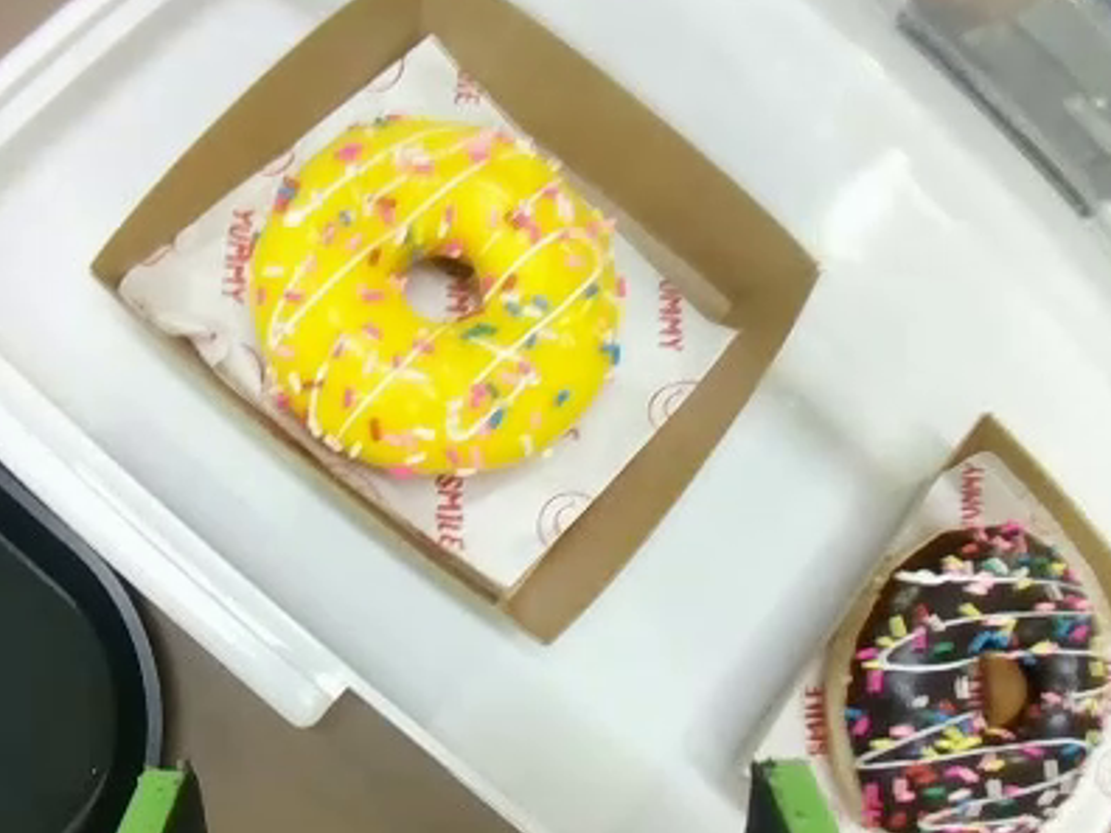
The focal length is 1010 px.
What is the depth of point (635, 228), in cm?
27.2
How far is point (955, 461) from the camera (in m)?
0.260
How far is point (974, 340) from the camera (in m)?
0.297
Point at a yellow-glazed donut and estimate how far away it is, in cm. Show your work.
Pixel: (408, 394)
Opposite edges: (253, 295), (615, 295)
Span in pixels = 615 - 253 = 362 px
Actual span ≈ 8.7 cm
Depth = focal length · actual span / span in pixels = 1010 · 8.7 / 362 = 24.3 cm
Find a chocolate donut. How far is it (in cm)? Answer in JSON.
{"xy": [974, 674], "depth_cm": 23.6}
